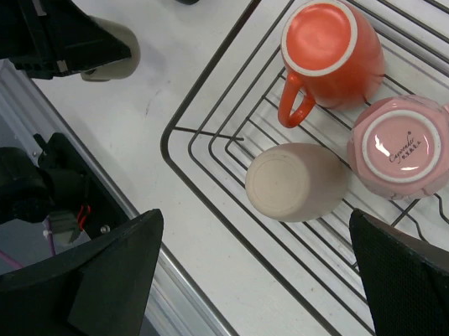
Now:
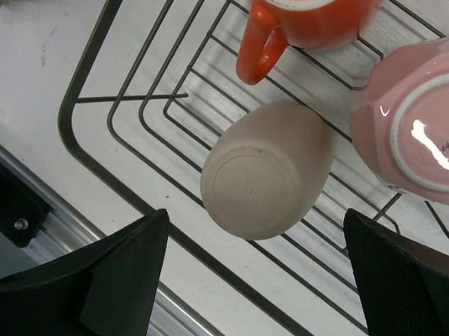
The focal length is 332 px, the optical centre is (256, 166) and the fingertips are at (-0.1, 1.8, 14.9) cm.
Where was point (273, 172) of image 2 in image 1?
[292, 170]
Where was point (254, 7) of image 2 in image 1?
[289, 74]
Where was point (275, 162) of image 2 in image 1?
[294, 164]
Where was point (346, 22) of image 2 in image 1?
[349, 87]
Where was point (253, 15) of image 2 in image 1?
[288, 79]
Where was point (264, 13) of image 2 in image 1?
[294, 78]
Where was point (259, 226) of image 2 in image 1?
[281, 207]
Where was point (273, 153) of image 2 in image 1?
[293, 159]
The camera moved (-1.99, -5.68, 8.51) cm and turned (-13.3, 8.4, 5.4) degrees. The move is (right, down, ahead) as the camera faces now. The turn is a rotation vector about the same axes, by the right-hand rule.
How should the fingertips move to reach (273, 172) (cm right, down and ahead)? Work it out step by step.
Match in image 1: (292, 170)
Lens distortion: small
Corrected for the turn = (292, 170) rotated by (13.3, -8.4, -5.4) degrees = (240, 91)
Parallax in y = 91 − 172 = -81 px
Pixels from centre = 91 − 166 = -75 px
Depth = (focal length × move down − pixels from centre × move ahead) ÷ parallax = (332 × (-5.68) − (-75) × 8.51) ÷ (-81) = (-1885.76 − (-638.25)) ÷ (-81) = -1247.51 ÷ (-81) = 15.4 cm
Right of the camera = (x − centre x) × depth ÷ focal length = (273 − 256) × 15.4 ÷ 332 = 0.8 cm
Down from the camera = (y − centre y) × depth ÷ focal length = (172 − 166) × 15.4 ÷ 332 = 0.3 cm
From the fingertips = (right, down, depth) − fingertips = (0.8, 0.3, 15.4) − (-0.1, 1.8, 14.9) = (0.9, -1.5, 0.5) cm
If I closed now, would that point be between the fingertips? maybe
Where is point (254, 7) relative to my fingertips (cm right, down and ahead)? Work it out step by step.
Match in image 1: (289, 74)
Lens distortion: small
Corrected for the turn = (289, 74) rotated by (13.3, -8.4, -5.4) degrees = (227, -17)
Parallax in x = 227 − 254 = -27 px
Pixels from centre = 227 − 256 = -29 px
Depth = (focal length × move right − pixels from centre × move ahead) ÷ parallax = (332 × (-1.99) − (-29) × 8.51) ÷ (-27) = (-660.68 − (-246.79)) ÷ (-27) = -413.89 ÷ (-27) = 15.3 cm
Right of the camera = (x − centre x) × depth ÷ focal length = (254 − 256) × 15.3 ÷ 332 = -0.1 cm
Down from the camera = (y − centre y) × depth ÷ focal length = (7 − 166) × 15.3 ÷ 332 = -7.3 cm
From the fingertips = (right, down, depth) − fingertips = (-0.1, -7.3, 15.3) − (-0.1, 1.8, 14.9) = (0.0, -9.1, 0.4) cm
If I closed now, would that point be between the fingertips? no
